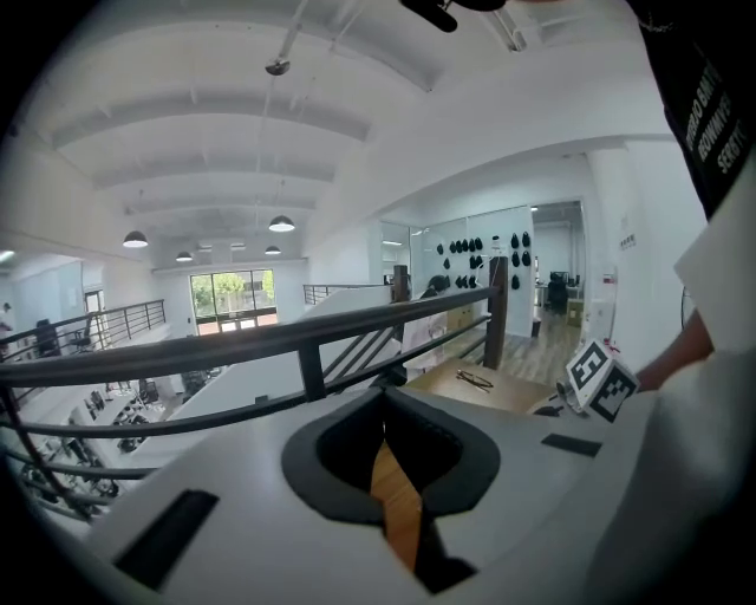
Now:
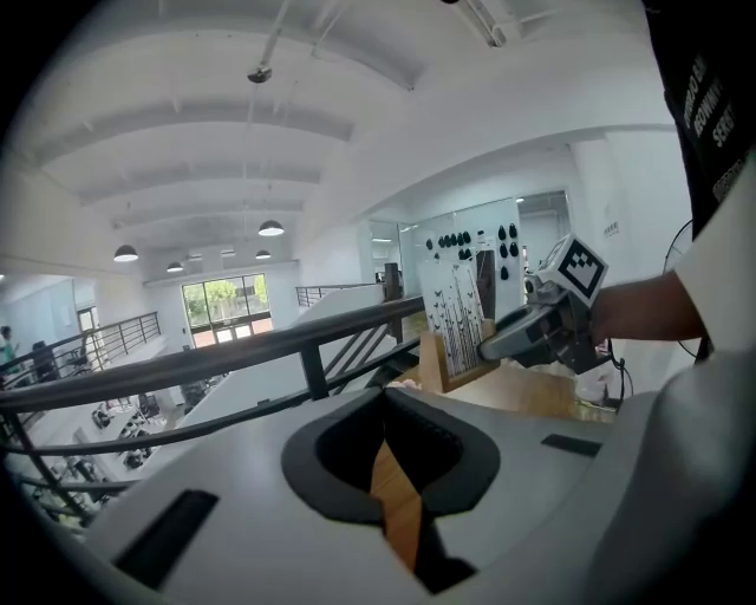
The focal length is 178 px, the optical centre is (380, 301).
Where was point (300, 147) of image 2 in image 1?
[315, 144]
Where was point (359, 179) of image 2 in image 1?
[373, 179]
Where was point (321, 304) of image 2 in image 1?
[328, 302]
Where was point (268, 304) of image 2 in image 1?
[275, 300]
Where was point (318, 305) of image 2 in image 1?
[324, 303]
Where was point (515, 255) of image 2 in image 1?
[527, 265]
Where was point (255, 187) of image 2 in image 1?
[269, 182]
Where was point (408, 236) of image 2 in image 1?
[418, 240]
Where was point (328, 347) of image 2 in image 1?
[332, 347]
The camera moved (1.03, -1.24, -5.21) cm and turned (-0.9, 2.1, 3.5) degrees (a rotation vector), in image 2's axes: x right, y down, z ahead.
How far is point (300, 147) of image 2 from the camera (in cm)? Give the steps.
In image 1: (315, 144)
Lens distortion: too large to triangulate
Depth by eye: about 257.5 cm
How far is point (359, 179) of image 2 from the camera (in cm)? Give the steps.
In image 1: (373, 179)
Lens distortion: too large to triangulate
Depth by eye: about 263.2 cm
